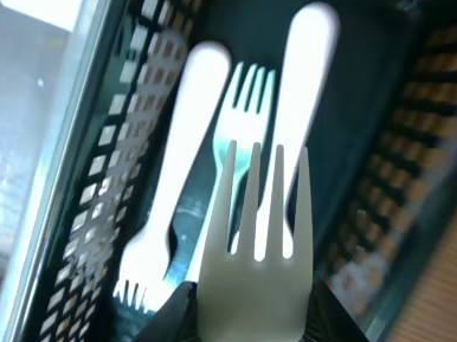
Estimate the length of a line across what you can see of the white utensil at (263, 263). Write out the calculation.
Actual size: about 2.6 cm
Opposite edges: (203, 263), (311, 263)
Size in the image = 311 - 203 = 108 px
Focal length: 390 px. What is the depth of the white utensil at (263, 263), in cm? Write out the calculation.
Depth = focal length * actual size / size in the image = 390 * 2.6 / 108 = 9.4 cm
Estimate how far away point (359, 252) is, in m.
0.166
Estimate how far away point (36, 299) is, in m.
0.132
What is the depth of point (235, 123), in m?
0.196
